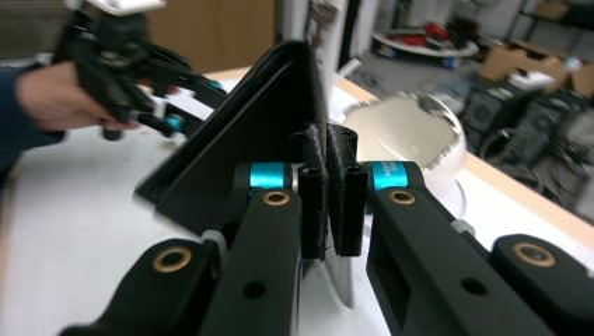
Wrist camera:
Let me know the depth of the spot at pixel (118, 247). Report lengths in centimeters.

28.7 cm

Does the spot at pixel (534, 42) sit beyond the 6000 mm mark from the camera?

No

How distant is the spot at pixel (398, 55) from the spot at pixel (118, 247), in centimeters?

290.2 cm

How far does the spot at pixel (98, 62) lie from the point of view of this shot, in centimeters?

26.2 cm

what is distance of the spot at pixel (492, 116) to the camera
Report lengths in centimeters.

136.5 cm

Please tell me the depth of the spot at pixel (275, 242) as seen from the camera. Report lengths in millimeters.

60 mm

